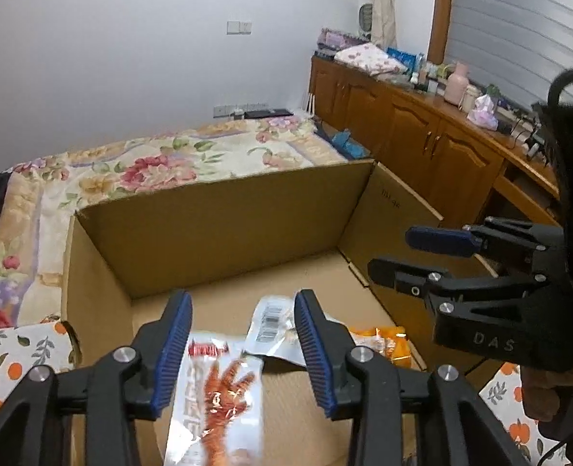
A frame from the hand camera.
point (358, 58) distance to camera	1581 millimetres
point (37, 97) range from camera	1179 millimetres
depth to point (301, 63)	1959 millimetres
camera depth of point (385, 284)	175 millimetres
